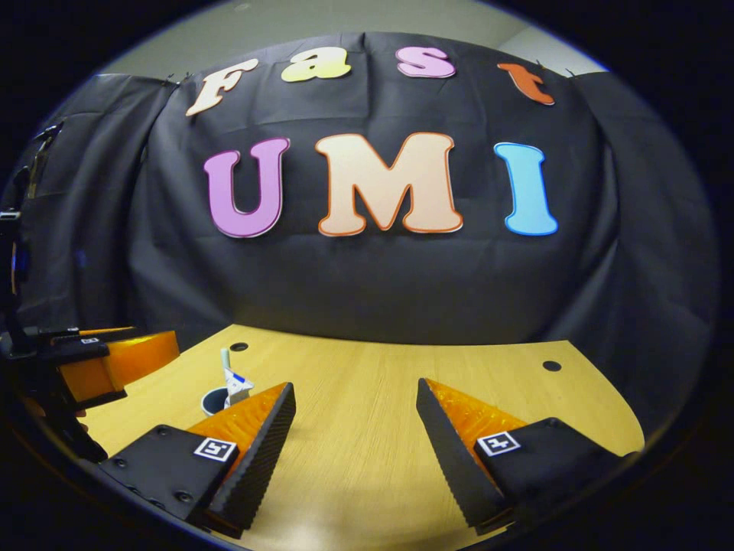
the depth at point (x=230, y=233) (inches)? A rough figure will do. In camera coordinates, point (x=230, y=233) has a depth of 22in.
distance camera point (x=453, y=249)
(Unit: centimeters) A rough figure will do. The depth of point (x=453, y=249) is 55cm.
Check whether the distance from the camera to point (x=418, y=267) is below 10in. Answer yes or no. no
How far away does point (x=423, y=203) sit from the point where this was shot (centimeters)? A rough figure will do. In this image, the depth of point (x=423, y=203) is roughly 54cm.
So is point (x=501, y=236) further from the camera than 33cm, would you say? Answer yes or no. yes
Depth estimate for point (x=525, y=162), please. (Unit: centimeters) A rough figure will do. In this image, the depth of point (x=525, y=162) is roughly 48cm.
